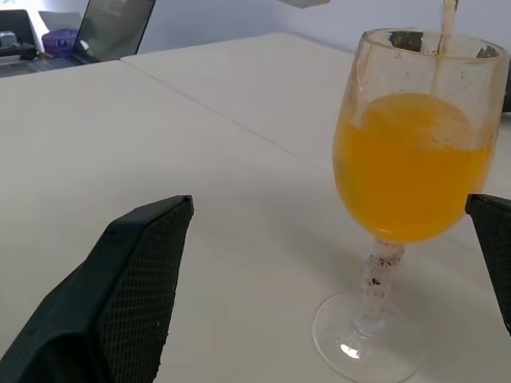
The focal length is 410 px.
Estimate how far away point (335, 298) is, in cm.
27.2
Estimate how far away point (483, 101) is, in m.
0.156
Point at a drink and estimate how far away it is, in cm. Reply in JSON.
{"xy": [408, 167], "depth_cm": 15.9}
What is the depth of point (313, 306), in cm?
26.9
